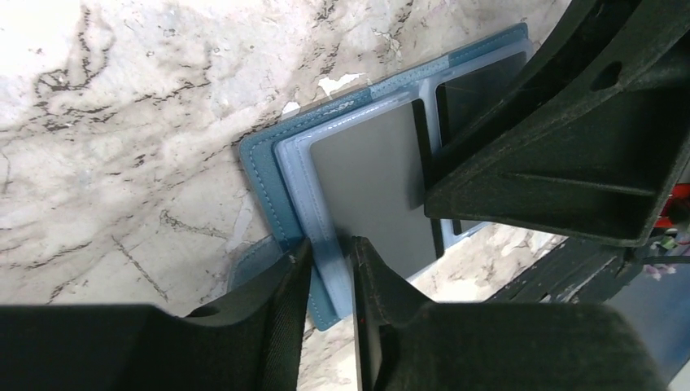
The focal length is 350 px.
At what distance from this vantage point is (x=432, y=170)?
0.547 ft

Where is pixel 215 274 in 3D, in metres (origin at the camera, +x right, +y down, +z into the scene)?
(-0.053, 0.029, 0.139)

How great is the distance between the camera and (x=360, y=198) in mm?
151

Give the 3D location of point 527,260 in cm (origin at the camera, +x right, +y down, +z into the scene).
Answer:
(13.4, 4.5, 26.2)

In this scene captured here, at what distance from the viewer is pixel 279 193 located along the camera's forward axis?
13.5 cm

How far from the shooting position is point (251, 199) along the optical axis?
5.40 inches

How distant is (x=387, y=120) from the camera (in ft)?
0.485

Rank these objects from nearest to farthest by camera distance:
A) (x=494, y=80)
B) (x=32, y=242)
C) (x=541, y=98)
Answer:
(x=32, y=242), (x=541, y=98), (x=494, y=80)

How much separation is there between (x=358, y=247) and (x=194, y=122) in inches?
2.78

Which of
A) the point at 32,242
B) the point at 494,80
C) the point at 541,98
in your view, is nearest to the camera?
the point at 32,242

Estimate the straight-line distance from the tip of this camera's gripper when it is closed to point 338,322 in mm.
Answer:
57

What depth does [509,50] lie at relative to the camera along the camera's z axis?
0.173 meters

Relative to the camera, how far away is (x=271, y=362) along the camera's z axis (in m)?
0.062

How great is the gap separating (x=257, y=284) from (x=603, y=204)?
0.133 m

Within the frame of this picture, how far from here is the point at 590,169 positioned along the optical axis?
129 mm

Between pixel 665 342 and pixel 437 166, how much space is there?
0.658m

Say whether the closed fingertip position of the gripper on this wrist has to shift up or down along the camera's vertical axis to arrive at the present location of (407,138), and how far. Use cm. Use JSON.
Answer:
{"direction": "up", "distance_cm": 4.5}

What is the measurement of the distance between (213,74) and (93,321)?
0.333 feet

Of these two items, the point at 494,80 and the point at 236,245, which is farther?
the point at 494,80

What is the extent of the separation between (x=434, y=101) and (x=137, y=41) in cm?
11.5

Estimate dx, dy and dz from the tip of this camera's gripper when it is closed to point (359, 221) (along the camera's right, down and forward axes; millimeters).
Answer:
(12, -9, 5)

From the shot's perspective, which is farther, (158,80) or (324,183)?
(324,183)

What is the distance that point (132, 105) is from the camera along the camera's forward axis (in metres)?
0.108

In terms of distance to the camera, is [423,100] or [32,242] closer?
[32,242]

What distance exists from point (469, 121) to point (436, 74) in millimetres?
30

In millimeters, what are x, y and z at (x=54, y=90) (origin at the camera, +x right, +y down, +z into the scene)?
(-82, -30, 97)

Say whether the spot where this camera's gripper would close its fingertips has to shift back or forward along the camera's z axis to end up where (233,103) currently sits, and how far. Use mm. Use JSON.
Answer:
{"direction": "back", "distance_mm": 27}
